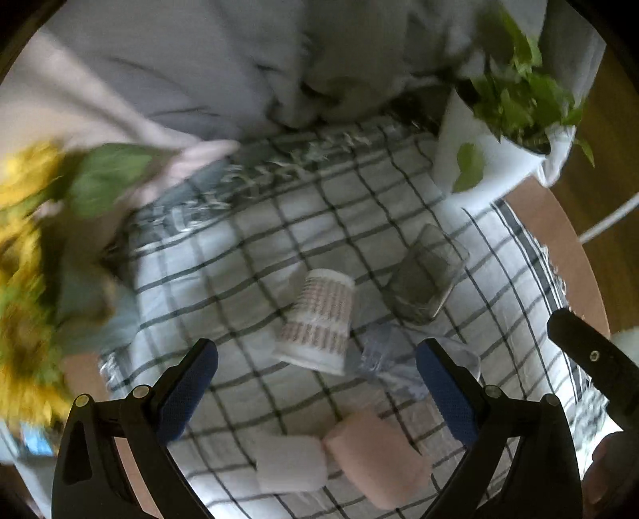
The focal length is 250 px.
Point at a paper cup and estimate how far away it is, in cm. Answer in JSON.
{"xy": [314, 337], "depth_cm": 20.4}
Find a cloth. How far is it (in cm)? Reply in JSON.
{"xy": [342, 199], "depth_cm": 31.6}
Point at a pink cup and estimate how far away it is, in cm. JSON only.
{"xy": [374, 453], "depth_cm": 17.5}
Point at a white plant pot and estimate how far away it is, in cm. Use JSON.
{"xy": [511, 163], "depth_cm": 18.4}
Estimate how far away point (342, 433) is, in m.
0.187
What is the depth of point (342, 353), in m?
0.214
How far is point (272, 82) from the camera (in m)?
0.208
